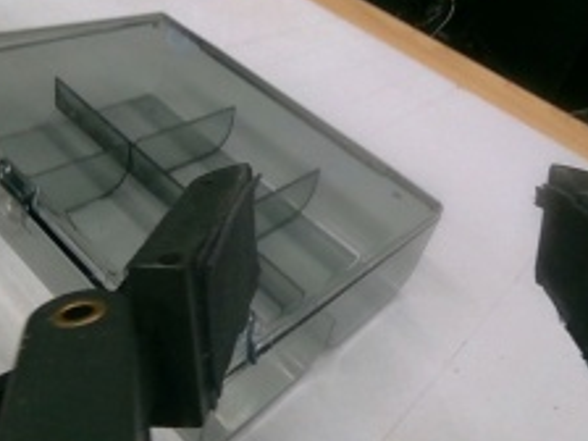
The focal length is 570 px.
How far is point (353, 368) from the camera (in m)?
0.218
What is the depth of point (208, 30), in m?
0.400
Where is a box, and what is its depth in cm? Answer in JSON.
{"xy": [74, 119], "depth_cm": 26.9}
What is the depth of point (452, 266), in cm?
27.6
